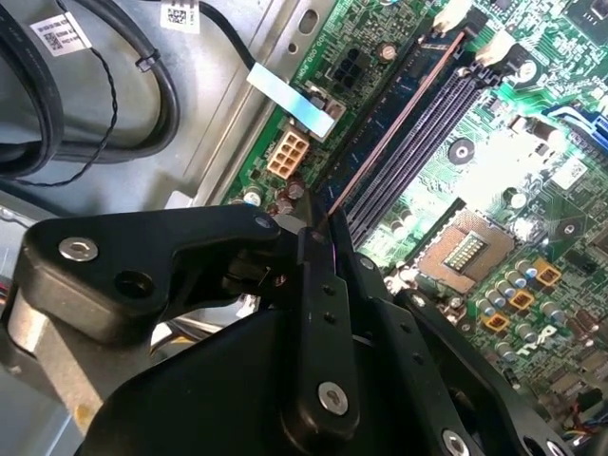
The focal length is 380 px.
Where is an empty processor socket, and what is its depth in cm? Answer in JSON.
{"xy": [465, 248], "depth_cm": 18.9}
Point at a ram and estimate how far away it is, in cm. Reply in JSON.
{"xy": [405, 109], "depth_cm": 13.0}
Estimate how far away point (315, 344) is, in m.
0.07
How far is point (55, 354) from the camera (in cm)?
6.4
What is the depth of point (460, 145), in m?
0.17
